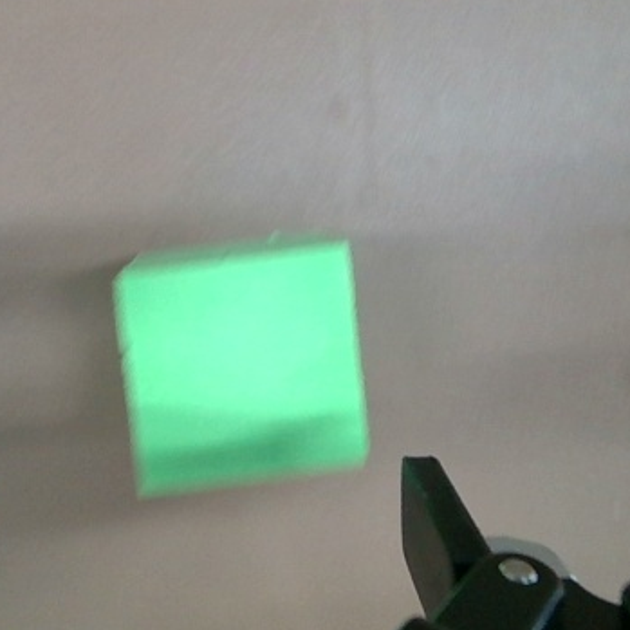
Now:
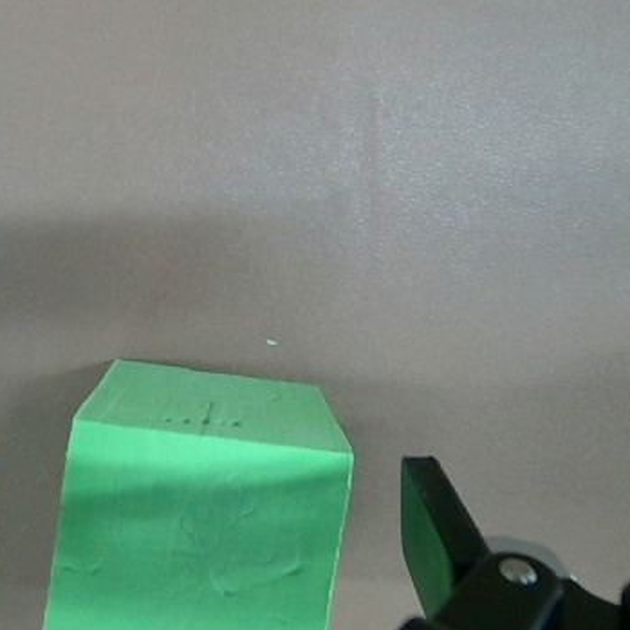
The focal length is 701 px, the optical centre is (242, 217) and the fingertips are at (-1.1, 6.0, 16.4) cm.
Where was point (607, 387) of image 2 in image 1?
[570, 259]
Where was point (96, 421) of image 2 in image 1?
[134, 277]
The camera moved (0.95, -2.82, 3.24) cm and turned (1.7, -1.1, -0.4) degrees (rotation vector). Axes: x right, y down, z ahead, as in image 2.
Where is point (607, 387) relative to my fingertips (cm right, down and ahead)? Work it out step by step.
Same point in image 1: (570, 259)
Lens distortion: small
Without the rotation = (570, 259) rotated by (-1.7, 1.1, 0.4) degrees = (587, 283)
Disparity in y = 283 - 387 = -104 px
Pixels from centre = 283 - 217 = 66 px
Depth = (focal length * move down - pixels from centre * move ahead) / disparity = (701 * (-2.82) - 66 * 3.24) / (-104) = (-1976.82 - 213.84) / (-104) = -2190.66 / (-104) = 21.1 cm
Right of the camera = (x - centre x) * depth / focal length = (607 - 242) * 21.1 / 701 = 11.0 cm
Down from the camera = (y - centre y) * depth / focal length = (387 - 217) * 21.1 / 701 = 5.1 cm
From the fingertips = (right, down, depth) - fingertips = (11.0, 5.1, 21.1) - (-1.1, 6.0, 16.4) = (12.1, -0.9, 4.7) cm
If I closed now, would that point be between the fingertips? no
